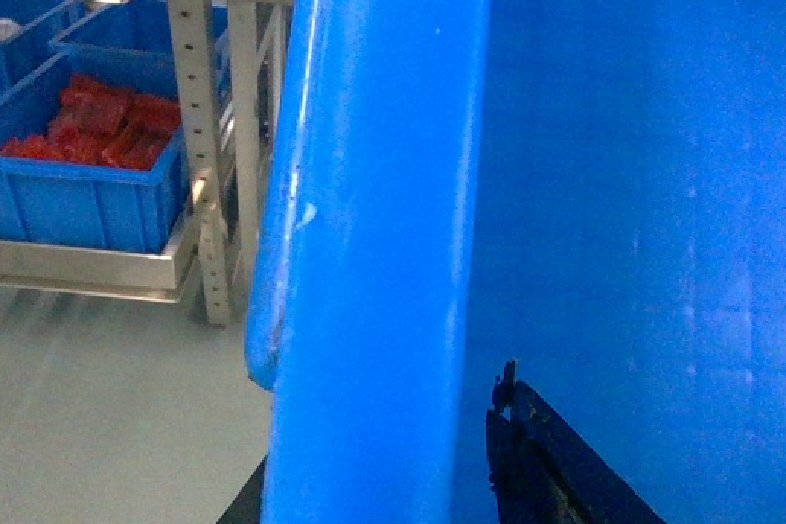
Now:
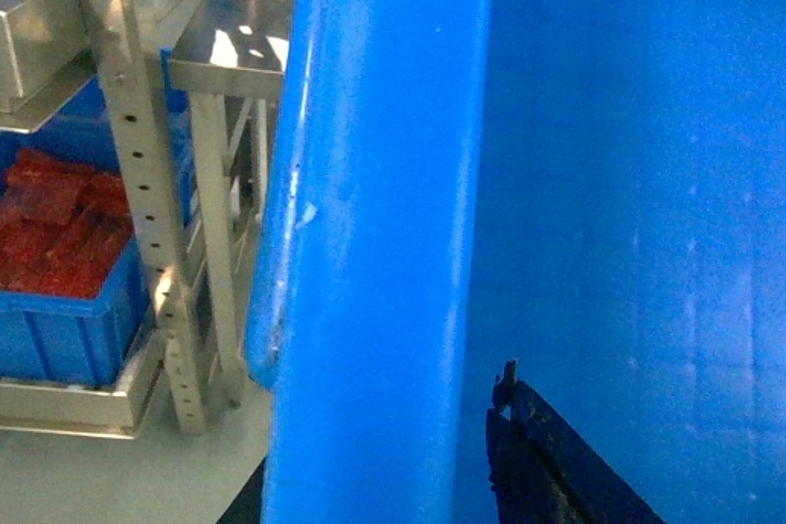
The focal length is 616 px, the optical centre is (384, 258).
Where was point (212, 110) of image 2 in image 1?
[247, 16]
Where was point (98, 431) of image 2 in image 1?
[146, 295]
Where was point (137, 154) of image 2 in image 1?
[188, 46]
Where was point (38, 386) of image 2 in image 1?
[100, 250]
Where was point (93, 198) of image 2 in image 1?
[136, 114]
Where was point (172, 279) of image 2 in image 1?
[210, 165]
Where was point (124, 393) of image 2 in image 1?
[169, 257]
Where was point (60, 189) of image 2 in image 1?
[108, 106]
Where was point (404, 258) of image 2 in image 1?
moved
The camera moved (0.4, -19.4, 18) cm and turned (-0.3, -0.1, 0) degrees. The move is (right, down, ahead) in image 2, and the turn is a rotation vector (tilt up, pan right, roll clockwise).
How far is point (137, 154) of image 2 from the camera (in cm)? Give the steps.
In image 1: (188, 46)
Lens distortion: small
With the camera's turn undone = (188, 46) rotated by (0.3, 0.1, 0) degrees = (189, 43)
Parallax in y = 43 − 154 = -111 px
Pixels from centre = 43 − 258 = -215 px
Depth = (focal length × move down − pixels from centre × move ahead) ÷ parallax = (616 × (-19.4) − (-215) × 18) ÷ (-111) = (-11950.4 − (-3870)) ÷ (-111) = -8080.4 ÷ (-111) = 72.8 cm
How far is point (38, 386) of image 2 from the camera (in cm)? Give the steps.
In image 1: (100, 250)
Lens distortion: small
With the camera's turn undone = (100, 250) rotated by (0.3, 0.1, 0) degrees = (101, 247)
Parallax in y = 247 − 386 = -139 px
Pixels from centre = 247 − 258 = -11 px
Depth = (focal length × move down − pixels from centre × move ahead) ÷ parallax = (616 × (-19.4) − (-11) × 18) ÷ (-139) = (-11950.4 − (-198)) ÷ (-139) = -11752.4 ÷ (-139) = 84.5 cm
